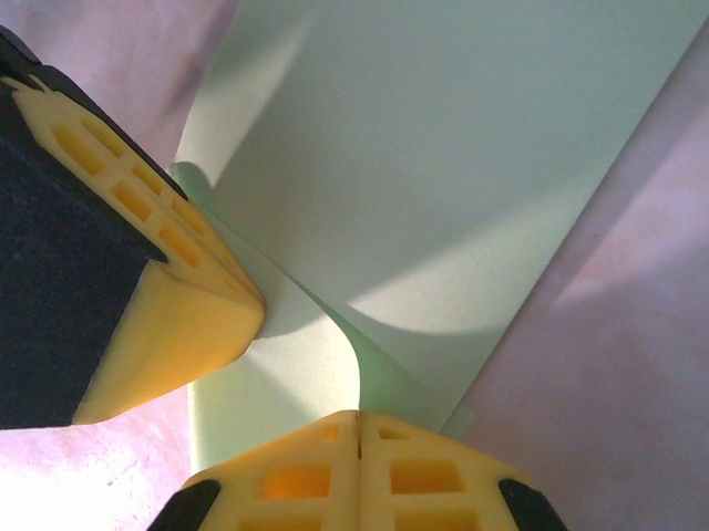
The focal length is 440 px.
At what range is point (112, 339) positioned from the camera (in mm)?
72

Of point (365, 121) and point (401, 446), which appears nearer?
point (401, 446)

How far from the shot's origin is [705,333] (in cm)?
7.1

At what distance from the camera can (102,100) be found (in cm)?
13.9

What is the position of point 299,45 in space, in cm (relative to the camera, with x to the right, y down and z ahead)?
(-1.4, -5.6, 10.8)

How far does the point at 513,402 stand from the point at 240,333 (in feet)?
0.195

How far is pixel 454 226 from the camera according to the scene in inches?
3.51

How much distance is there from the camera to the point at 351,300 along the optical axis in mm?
98

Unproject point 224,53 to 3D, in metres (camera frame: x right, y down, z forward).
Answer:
(-0.036, -0.059, 0.118)

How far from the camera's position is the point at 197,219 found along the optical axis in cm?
10.8

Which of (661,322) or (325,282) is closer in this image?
(661,322)

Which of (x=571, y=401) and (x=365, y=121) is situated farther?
(x=365, y=121)

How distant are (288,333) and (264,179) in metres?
0.039

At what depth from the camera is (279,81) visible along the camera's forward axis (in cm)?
11.0

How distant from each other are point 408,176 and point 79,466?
0.434ft

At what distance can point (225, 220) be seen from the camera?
114 millimetres

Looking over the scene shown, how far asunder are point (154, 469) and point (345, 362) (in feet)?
0.222

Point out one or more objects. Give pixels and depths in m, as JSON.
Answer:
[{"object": "sheet", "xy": [465, 166], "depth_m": 0.089}]
